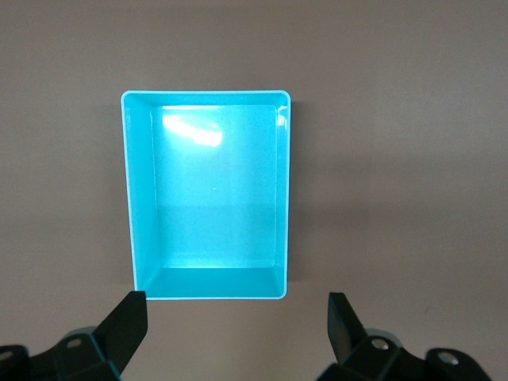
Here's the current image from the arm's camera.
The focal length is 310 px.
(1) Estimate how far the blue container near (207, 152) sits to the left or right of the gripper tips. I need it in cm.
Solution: left: 7.8 cm
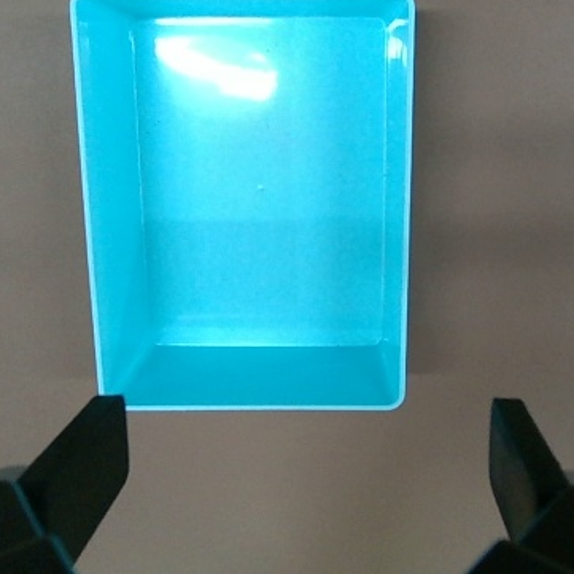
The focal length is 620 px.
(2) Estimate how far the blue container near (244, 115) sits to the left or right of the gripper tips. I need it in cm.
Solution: left: 8.1 cm
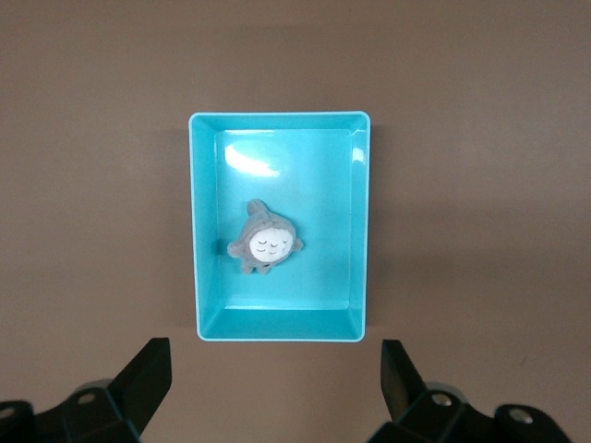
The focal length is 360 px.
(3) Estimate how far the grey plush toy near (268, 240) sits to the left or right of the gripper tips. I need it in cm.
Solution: left: 3.4 cm
